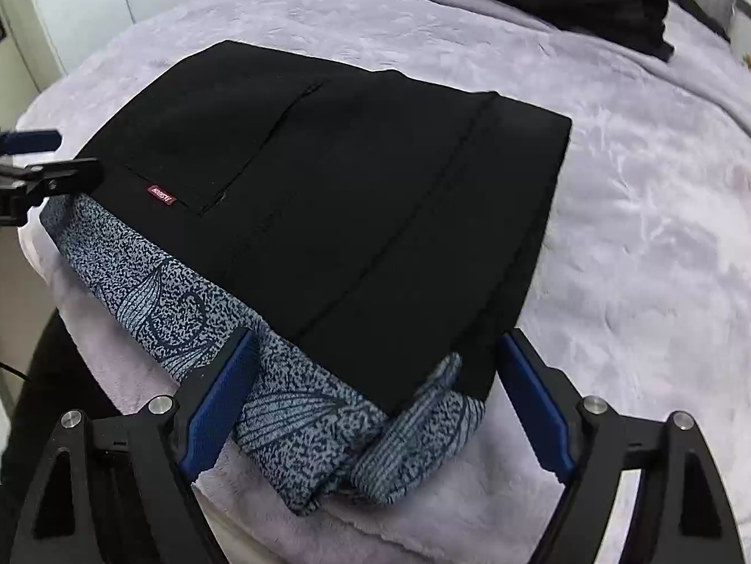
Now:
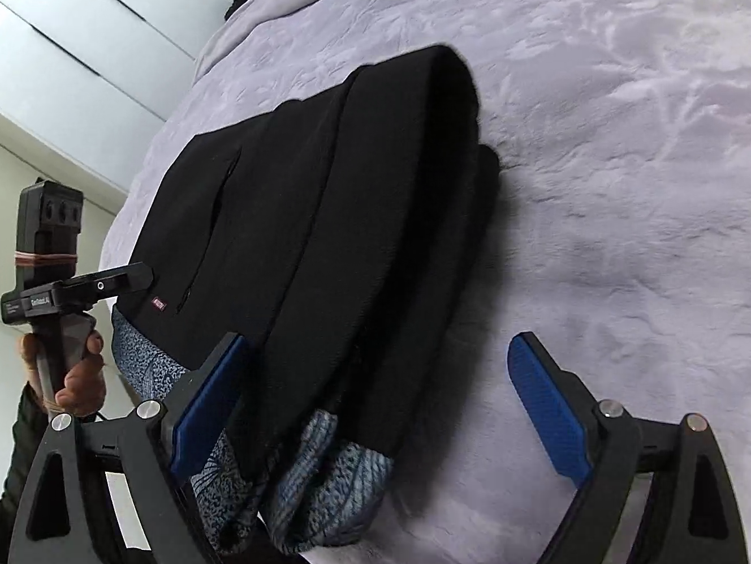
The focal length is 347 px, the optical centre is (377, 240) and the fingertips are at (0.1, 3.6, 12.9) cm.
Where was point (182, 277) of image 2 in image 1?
[209, 174]
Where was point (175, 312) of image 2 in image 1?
[195, 212]
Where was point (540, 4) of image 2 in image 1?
[571, 111]
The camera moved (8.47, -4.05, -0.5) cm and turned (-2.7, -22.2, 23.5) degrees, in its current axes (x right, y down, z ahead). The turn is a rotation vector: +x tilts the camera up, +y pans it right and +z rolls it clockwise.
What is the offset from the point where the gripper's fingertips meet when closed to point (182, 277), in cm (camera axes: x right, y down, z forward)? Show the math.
Match in image 1: (209, 174)
Lens distortion: large, but it has little effect on this depth
Corrected for the turn = (209, 174) rotated by (2.7, 22.2, -23.5) degrees = (337, 205)
Parallax in x = 337 - 182 = 155 px
Pixels from centre = 337 - 377 = -40 px
Depth = (focal length × move right - pixels from centre × move ahead) / parallax = (347 × 8.47 - (-40) × (-0.5)) / 155 = (2939.09 - 20) / 155 = 2919.09 / 155 = 18.8 cm
Right of the camera ≈ -11.9 cm
Down from the camera ≈ 2.2 cm
From the fingertips = (right, down, depth) - fingertips = (-11.9, 2.2, 18.8) - (0.1, 3.6, 12.9) = (-12.0, -1.4, 5.9) cm
If I closed now, would that point be between the fingertips? no
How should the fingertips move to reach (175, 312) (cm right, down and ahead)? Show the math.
Match in image 1: (195, 212)
Lens distortion: too large to triangulate
Estimated depth ≈ 17.1 cm
Right of the camera ≈ -11.5 cm
Down from the camera ≈ 4.1 cm
From the fingertips = (right, down, depth) - fingertips = (-11.5, 4.1, 17.1) - (0.1, 3.6, 12.9) = (-11.6, 0.5, 4.2) cm
If I closed now, would that point be between the fingertips? no
